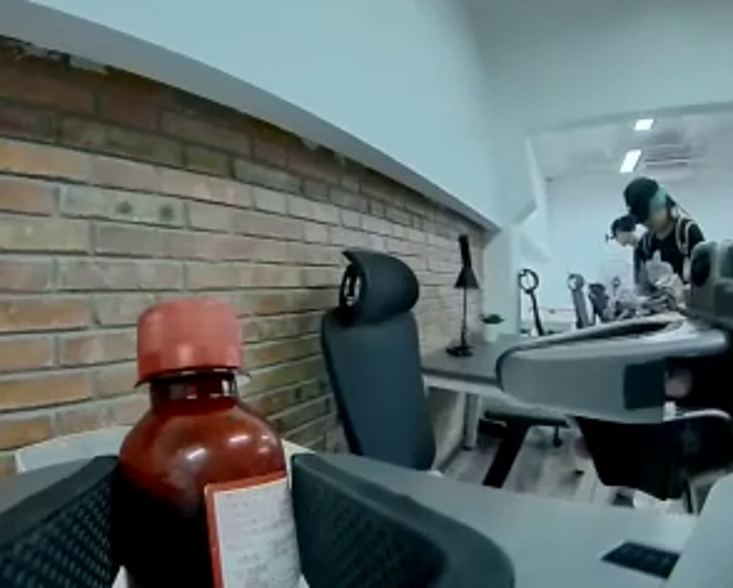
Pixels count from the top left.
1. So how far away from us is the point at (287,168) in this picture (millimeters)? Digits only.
852
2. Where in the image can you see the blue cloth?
No blue cloth in view.
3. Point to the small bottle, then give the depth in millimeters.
(210,549), 74 millimeters
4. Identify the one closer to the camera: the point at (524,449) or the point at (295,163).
point at (295,163)
